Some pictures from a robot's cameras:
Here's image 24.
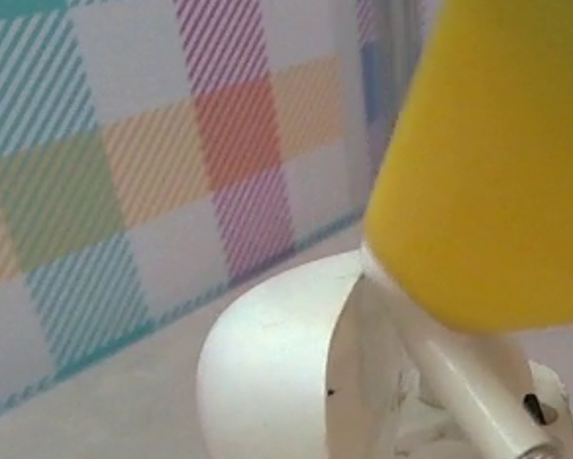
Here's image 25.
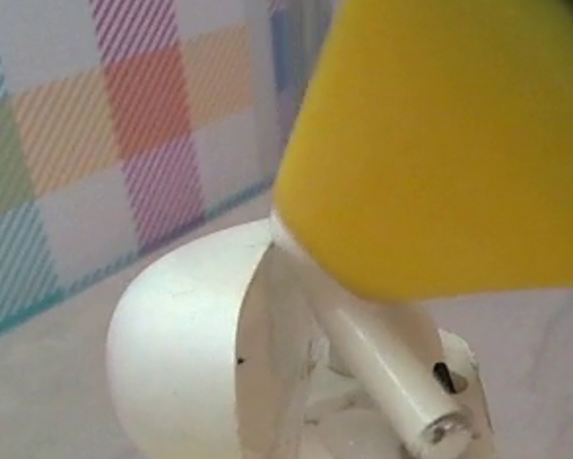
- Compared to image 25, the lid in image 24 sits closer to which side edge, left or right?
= right
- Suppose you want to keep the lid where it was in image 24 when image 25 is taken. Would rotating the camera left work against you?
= no
